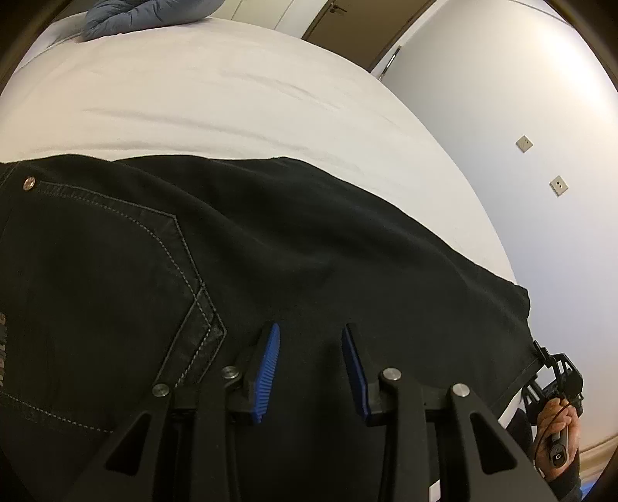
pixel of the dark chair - no dark chair in view
